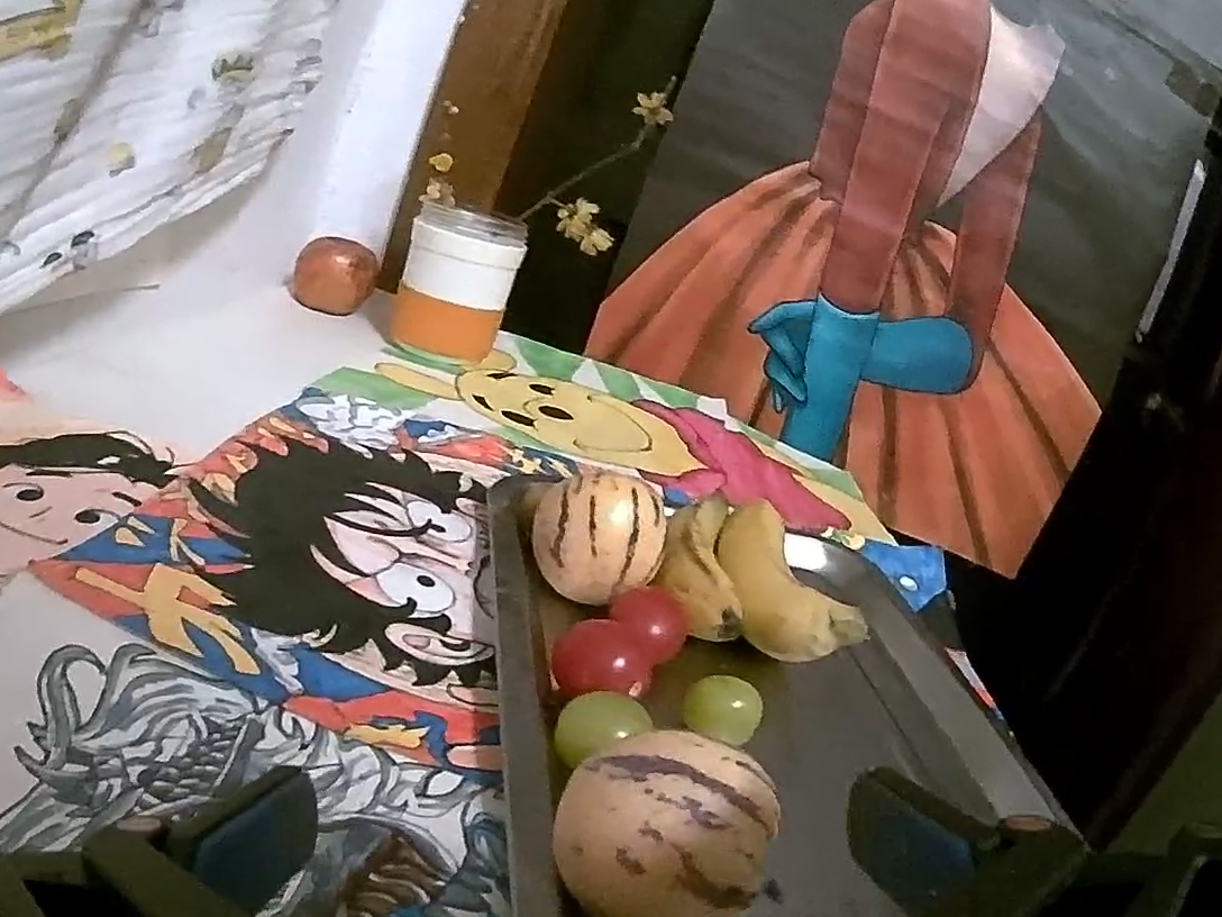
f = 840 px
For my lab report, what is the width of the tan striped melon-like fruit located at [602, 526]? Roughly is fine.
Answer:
About 50 mm.
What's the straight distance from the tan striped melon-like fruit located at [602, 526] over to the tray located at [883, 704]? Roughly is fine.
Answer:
About 135 mm.
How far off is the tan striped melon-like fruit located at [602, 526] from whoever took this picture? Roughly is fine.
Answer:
About 299 mm.
